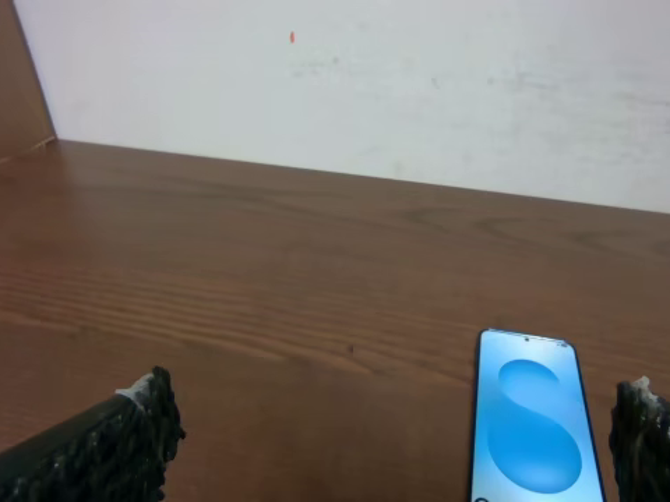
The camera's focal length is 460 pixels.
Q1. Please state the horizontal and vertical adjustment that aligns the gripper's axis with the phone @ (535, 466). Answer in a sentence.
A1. The in-plane displacement from the gripper axis to the phone @ (535, 466) amounts to 7.7 centimetres to the right and 15.3 centimetres down.

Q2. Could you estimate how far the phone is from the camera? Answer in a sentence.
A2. The distance between the lens and the phone is 26.0 centimetres.

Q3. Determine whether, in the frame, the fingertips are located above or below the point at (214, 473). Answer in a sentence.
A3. In the frame, the fingertips are above the point at (214, 473).

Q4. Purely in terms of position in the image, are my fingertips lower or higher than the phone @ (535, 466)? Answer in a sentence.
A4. The fingertips are higher in the image.

